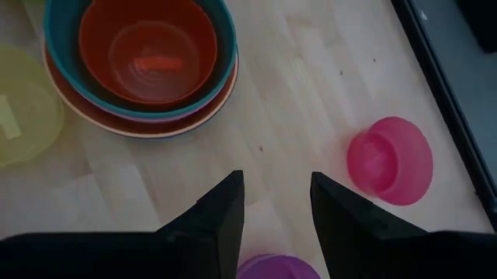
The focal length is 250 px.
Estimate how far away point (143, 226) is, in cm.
28.0
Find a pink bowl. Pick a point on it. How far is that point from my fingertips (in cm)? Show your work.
Where the fingertips would meet: pixel (274, 183), depth: about 10.9 cm
Pink bowl: pixel (389, 154), depth: about 38.6 cm
Ahead = object depth - fingertip depth = 38.6 - 10.9 = 27.7 cm
Right of the fingertips: about 20.4 cm
Down from the fingertips: about 0.3 cm
Distance = sqrt(ahead^2 + right^2 + down^2) = sqrt(27.7^2 + 20.4^2 + 0.3^2) = 34.4 cm
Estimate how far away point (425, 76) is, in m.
0.437
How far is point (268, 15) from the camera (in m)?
0.364
